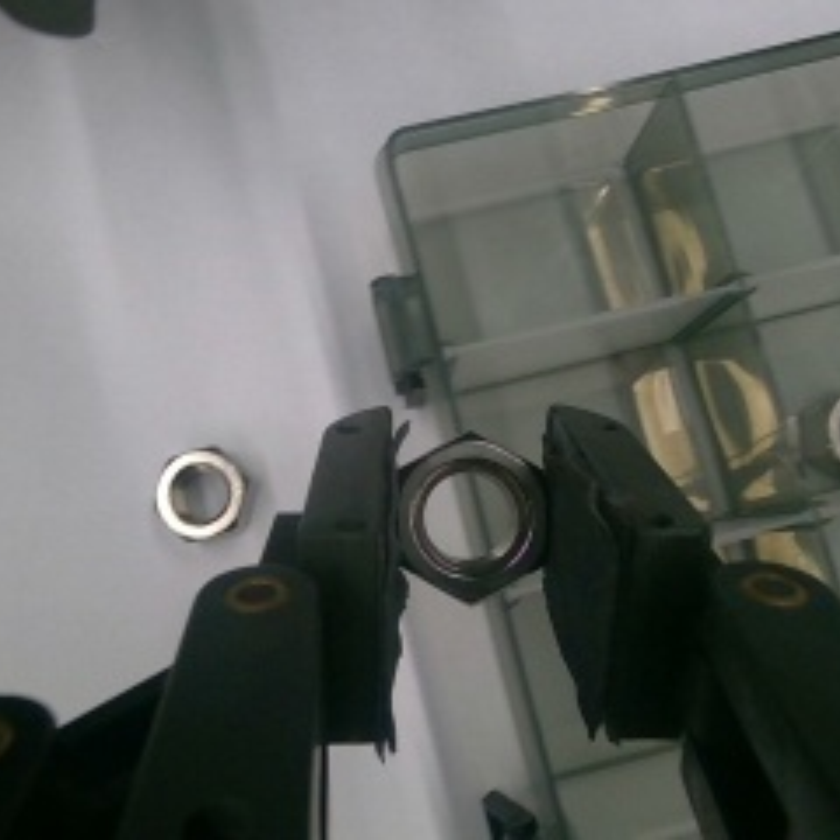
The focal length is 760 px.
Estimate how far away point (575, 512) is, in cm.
8.6
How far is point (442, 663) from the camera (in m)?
0.186
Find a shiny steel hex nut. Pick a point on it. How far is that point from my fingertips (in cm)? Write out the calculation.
Where the fingertips would meet: at (464, 464), depth ≈ 11.2 cm
Shiny steel hex nut: at (208, 460), depth ≈ 18.2 cm
Forward = object depth − fingertip depth = 18.2 − 11.2 = 7.0 cm
Right of the fingertips ≈ -5.6 cm
Down from the fingertips ≈ 0.3 cm
Straight-line distance = √(forward² + right² + down²) = √(7.0² + (-5.6)² + 0.3²) = 9.0 cm
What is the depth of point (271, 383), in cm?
19.6
